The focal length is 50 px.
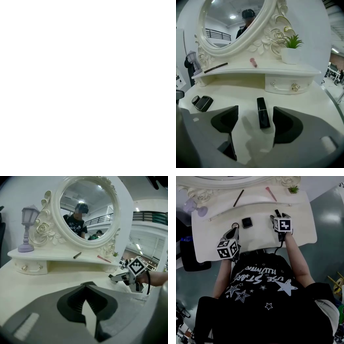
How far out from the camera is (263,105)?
4.39 inches

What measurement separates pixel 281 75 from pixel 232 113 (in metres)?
0.133

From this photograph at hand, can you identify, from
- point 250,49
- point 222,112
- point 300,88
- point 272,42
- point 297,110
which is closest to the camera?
point 222,112

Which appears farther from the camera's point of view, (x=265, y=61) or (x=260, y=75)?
(x=260, y=75)

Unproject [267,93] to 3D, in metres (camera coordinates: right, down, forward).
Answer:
(0.025, 0.033, 0.167)

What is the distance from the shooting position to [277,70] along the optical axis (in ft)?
0.350

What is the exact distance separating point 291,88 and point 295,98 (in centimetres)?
4.1

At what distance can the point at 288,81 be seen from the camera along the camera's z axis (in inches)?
5.06

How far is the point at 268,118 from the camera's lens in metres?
0.089

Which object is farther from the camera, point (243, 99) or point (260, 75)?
point (260, 75)

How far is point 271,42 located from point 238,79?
238 millimetres

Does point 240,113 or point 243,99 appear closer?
point 240,113

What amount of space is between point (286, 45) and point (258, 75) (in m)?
0.169

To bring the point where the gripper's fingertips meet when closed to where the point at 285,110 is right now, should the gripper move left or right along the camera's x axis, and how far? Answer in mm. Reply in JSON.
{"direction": "right", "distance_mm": 55}

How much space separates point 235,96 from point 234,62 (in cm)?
18.2

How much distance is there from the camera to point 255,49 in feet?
0.621

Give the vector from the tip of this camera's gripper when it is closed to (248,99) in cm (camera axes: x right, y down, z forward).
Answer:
(-2.0, 0.1, 4.3)

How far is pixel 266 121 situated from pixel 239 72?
0.136 metres

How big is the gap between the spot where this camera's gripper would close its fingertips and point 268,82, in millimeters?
79

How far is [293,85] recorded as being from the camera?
126mm

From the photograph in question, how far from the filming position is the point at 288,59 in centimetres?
12.9

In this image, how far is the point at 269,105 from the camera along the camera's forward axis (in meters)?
0.132

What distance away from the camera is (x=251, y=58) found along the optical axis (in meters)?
0.195

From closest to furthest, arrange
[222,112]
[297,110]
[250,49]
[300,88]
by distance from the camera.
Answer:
[222,112] < [297,110] < [300,88] < [250,49]

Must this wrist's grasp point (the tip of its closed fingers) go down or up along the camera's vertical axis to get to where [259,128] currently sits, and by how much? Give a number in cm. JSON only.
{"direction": "down", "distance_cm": 4.4}

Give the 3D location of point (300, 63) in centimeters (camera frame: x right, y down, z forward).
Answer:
(13.5, -6.7, 13.2)

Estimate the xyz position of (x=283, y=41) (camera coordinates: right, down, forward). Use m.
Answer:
(0.090, -0.159, 0.143)
